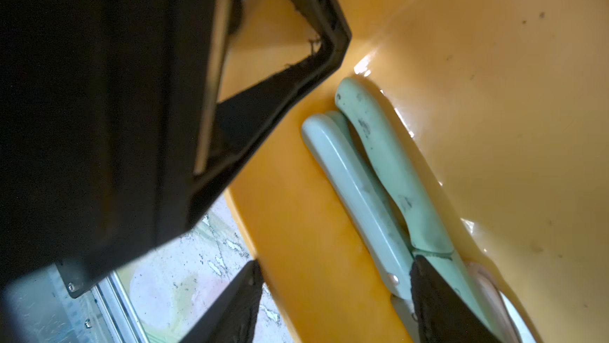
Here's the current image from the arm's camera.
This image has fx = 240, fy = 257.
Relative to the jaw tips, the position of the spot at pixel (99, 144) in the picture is higher.
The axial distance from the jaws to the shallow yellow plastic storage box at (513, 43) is 0.05 meters.
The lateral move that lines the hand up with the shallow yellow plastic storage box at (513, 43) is 0.08 meters right.
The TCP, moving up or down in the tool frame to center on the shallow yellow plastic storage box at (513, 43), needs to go 0.08 meters up.
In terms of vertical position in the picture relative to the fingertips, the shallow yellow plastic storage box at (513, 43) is further up.
